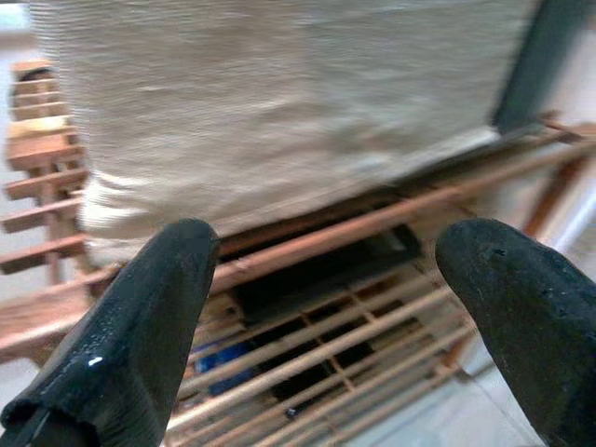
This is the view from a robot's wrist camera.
Range to the spot at (56,134)? Answer in inches. Number only.
14.8
Is the spot at (268,321) less than 7 inches from the camera?
no
Give the 3D distance separating the spot at (494,229) and the spot at (256,232). Answer in inches. Number only.
8.0
Looking from the camera, how much further away is the spot at (256,232) than the spot at (494,229)? Answer in inches. Number only.
7.5
what is distance of the spot at (455,394) to the camera
Answer in inches. Number only.
33.0
How far is the spot at (93,50) from where the picture was taken? Answer in inches. Number only.
6.2
In the actual world, the spot at (518,329) is how far from the spot at (455,394)? Answer in inches. Number only.
36.0
how far away is the spot at (518,329) from the camera in this shot
Answer in inches. Number only.
2.8
